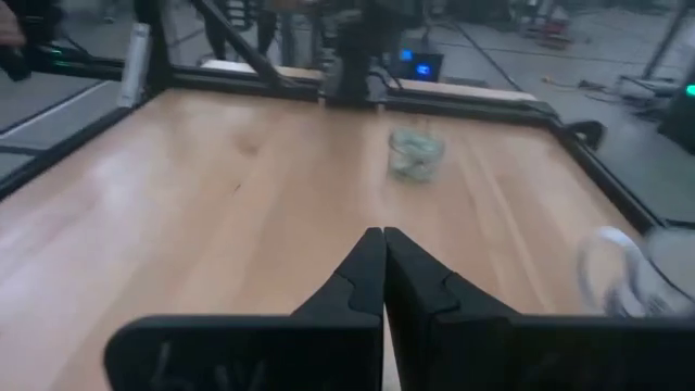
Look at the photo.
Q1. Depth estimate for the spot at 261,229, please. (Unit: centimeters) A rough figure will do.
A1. 37 cm

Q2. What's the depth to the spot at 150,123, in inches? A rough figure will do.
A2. 21 in

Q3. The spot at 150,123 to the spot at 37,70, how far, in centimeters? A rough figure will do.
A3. 33 cm

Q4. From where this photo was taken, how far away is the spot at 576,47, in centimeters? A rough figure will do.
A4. 428 cm

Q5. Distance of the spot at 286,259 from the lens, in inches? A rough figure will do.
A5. 13 in

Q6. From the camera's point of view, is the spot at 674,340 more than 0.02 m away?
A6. yes

